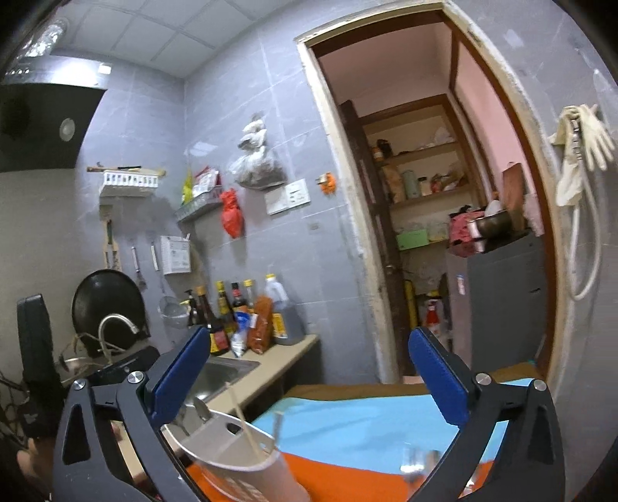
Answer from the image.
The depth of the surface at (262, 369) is 24.8 inches.
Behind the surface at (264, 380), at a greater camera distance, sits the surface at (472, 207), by 40.0 inches.
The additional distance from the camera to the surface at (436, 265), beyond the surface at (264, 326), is 37.4 inches.
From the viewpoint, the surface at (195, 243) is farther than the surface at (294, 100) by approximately 11.4 inches.
